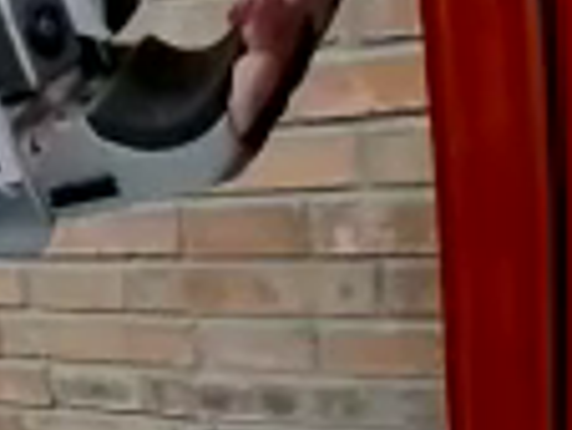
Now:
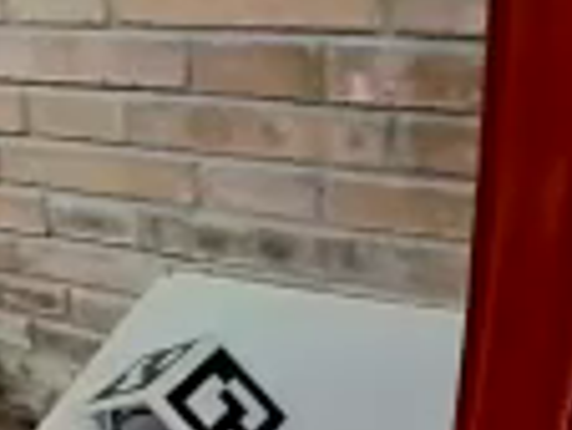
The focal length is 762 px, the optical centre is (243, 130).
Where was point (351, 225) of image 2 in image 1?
[349, 372]
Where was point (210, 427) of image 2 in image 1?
out of view
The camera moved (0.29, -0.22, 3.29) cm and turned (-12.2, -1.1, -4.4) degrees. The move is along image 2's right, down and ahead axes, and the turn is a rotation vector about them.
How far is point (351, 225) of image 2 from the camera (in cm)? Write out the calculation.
In image 1: (349, 372)
Lens distortion: too large to triangulate
Depth by eye ≈ 65.8 cm
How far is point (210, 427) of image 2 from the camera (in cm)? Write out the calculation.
In image 1: out of view, so can't triangulate
Depth by eye ≈ 34.2 cm
